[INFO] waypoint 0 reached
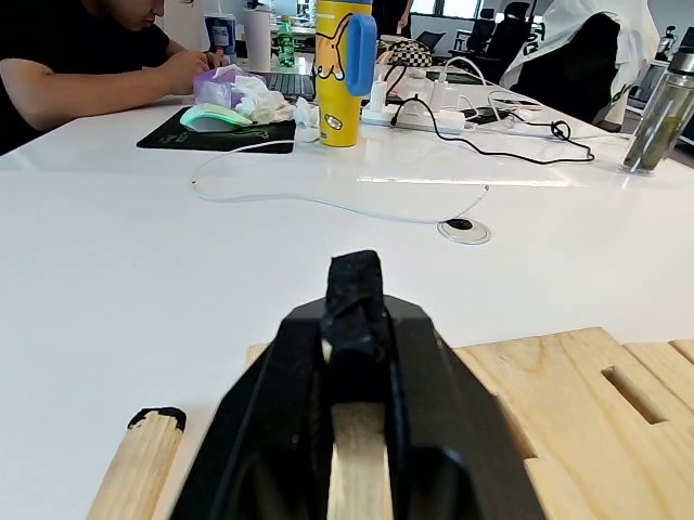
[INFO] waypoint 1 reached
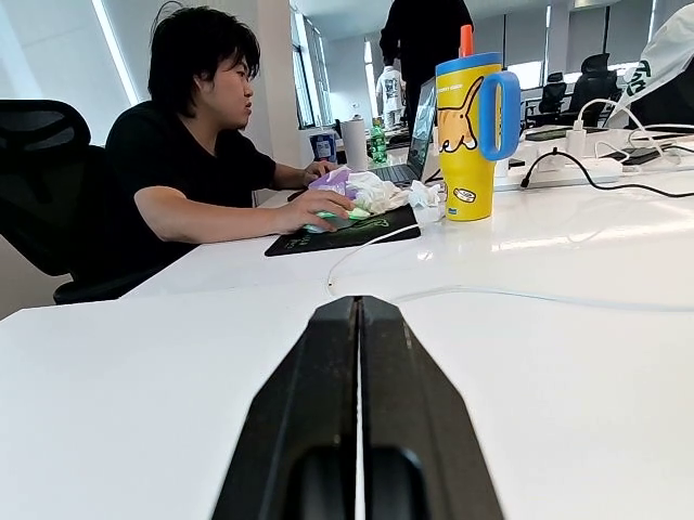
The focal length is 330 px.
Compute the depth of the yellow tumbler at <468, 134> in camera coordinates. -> 0.436 m.
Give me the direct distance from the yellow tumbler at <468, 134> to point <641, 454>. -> 0.400 m.
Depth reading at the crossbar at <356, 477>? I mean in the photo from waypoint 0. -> 0.078 m.
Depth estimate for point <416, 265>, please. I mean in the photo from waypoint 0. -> 0.314 m.
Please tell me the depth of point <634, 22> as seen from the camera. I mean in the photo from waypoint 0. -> 1.262 m.
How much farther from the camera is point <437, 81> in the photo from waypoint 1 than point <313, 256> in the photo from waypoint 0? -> 0.124 m.
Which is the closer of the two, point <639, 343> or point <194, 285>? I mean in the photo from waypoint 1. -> Point <639, 343>.
